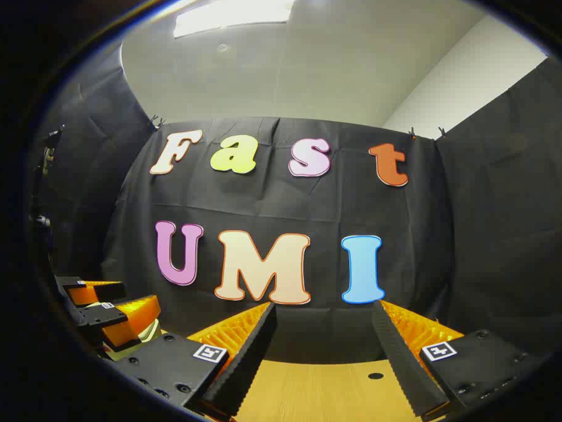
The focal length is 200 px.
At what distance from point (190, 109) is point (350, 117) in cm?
229.3

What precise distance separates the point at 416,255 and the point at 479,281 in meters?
0.339

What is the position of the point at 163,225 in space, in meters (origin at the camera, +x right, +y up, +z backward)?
(-0.521, -0.066, -0.761)

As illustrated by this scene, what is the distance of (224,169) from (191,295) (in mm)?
646

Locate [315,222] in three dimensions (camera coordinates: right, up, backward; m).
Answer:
(0.136, -0.054, -0.786)

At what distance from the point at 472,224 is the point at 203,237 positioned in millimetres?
1193

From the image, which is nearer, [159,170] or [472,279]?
[472,279]

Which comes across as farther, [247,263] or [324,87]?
[324,87]

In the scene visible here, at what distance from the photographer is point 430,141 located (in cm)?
94.6

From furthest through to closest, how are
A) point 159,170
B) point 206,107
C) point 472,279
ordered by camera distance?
point 206,107 > point 159,170 > point 472,279

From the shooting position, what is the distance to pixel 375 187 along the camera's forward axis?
2.696ft

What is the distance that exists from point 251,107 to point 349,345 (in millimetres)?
2864

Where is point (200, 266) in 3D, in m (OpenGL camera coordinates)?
(-0.340, -0.252, -0.745)

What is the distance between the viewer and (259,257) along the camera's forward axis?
750mm

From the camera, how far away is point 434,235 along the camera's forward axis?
689 millimetres

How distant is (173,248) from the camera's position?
760 millimetres

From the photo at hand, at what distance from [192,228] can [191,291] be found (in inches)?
11.76

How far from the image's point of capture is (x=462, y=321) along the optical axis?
449 mm

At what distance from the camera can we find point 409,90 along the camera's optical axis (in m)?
1.640

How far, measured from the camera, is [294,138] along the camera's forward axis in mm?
977

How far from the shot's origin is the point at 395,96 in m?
1.809

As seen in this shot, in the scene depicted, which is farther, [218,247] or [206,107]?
[206,107]

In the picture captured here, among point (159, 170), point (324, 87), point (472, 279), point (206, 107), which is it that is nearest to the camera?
point (472, 279)
